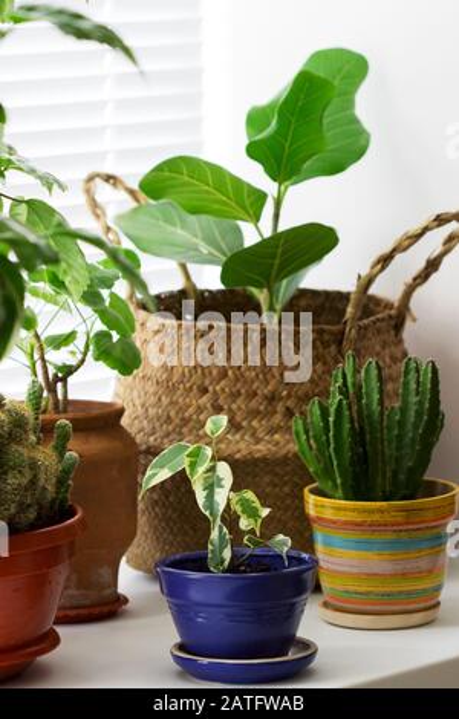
Input: which one closer to camera, the green foliage plant located at (233, 202) or the round saucer located at (247, 666)?
Output: Going with the round saucer.
Input: How far is the spot at (346, 89) from me, looking through this camera?
Output: Looks like 193 centimeters.
Input: Is the potted houseplant located at (89, 419) out past 270 centimeters from the camera?
Output: nope
Input: How far back from the lens is the blue ceramic pot located at (237, 603)?
Output: About 160 centimeters.
Input: Depth of the terracotta pot located at (98, 508) from the viewer?
Output: 177 centimeters.
Input: Straight-line distance, the blue ceramic pot located at (237, 603) to the potted houseplant located at (89, 419)?
Output: I'd say 25 centimeters.
Input: Would the spot at (6, 608) be farther from the viewpoint than the spot at (193, 517)?
Output: nope
Input: Depth to the variegated leaf plant located at (216, 497), please.
Output: 164 centimeters.
